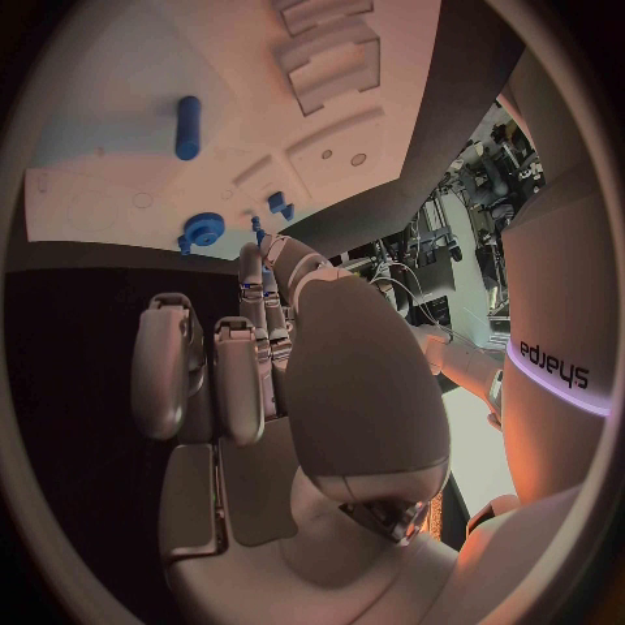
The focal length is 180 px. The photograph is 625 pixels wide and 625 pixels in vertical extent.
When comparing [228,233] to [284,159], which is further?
[228,233]

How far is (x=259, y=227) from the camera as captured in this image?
0.817ft

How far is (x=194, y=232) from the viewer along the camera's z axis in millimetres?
212

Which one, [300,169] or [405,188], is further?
[405,188]

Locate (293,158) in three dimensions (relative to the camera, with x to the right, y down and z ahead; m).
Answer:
(-0.015, -0.137, 0.167)

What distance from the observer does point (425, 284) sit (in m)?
1.314

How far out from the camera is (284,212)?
0.836 ft

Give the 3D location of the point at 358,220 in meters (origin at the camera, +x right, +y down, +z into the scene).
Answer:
(0.137, -0.195, 0.434)

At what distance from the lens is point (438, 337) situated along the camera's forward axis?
0.422 m

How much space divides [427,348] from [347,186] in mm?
416

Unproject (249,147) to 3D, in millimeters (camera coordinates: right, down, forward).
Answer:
(-58, -130, 139)

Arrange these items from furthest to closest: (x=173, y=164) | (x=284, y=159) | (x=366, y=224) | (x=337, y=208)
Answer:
(x=366, y=224) > (x=337, y=208) > (x=284, y=159) > (x=173, y=164)

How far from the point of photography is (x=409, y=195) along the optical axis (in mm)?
349

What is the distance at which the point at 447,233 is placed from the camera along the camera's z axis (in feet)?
3.684

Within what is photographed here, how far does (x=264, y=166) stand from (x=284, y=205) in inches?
2.21

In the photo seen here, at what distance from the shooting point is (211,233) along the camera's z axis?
0.737 ft

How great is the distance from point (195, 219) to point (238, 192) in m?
0.068

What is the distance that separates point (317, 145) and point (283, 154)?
38 millimetres

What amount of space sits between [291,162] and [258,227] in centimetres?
10.0

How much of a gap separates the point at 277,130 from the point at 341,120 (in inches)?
2.55

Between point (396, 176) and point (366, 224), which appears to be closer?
point (396, 176)

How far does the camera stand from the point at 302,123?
131 millimetres

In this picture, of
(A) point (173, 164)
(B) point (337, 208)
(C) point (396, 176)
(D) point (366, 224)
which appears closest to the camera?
(A) point (173, 164)
